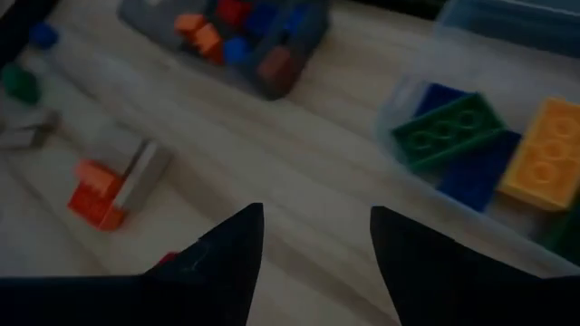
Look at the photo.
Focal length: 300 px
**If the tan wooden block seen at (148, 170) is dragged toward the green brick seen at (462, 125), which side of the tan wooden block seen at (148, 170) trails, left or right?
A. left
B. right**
A

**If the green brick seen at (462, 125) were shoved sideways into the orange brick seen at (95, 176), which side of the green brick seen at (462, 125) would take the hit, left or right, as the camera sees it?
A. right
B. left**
B

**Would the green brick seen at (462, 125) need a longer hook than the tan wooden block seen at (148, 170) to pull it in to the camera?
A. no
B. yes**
A

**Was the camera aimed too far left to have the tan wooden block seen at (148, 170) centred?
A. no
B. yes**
A

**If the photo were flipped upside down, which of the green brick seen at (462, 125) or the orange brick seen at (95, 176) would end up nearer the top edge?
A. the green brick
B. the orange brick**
B

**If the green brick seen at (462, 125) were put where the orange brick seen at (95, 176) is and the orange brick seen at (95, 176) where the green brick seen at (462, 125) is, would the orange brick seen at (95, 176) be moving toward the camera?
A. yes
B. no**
A

